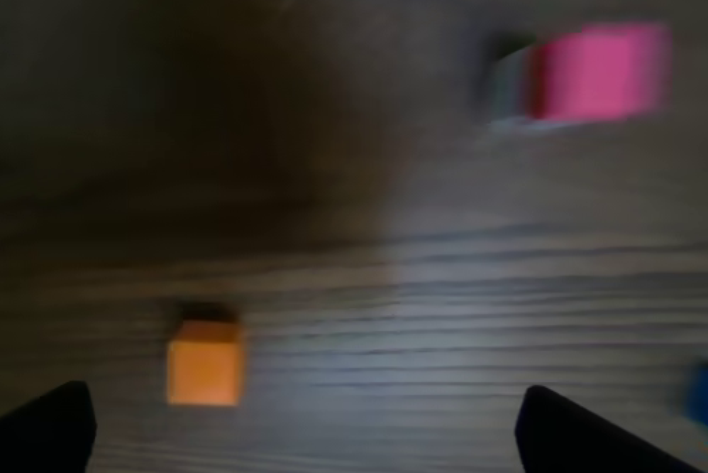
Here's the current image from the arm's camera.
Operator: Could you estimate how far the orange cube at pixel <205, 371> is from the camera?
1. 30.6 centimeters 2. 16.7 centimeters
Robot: 2.
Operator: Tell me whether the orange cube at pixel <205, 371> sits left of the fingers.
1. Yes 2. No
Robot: 1.
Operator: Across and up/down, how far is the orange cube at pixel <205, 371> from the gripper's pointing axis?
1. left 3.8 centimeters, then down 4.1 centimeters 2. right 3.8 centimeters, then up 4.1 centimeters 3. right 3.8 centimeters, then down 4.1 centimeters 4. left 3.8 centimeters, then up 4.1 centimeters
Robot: 1.
